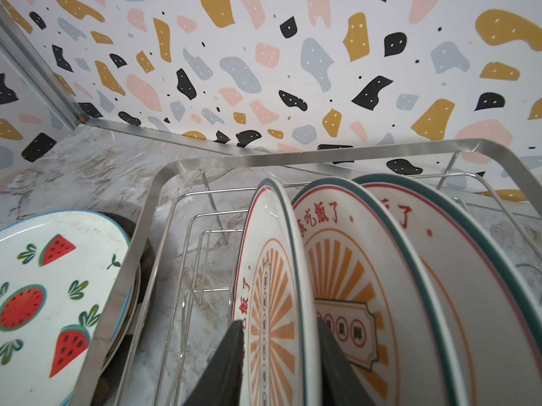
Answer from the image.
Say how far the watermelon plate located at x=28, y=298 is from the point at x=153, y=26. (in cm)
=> 32.4 cm
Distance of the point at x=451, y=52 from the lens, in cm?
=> 22.1 cm
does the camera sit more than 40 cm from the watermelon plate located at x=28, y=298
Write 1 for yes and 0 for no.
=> 0
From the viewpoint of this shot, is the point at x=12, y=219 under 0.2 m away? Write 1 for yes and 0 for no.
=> 0
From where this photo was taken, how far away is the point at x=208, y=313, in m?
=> 0.239 m
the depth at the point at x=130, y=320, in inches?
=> 8.4 in
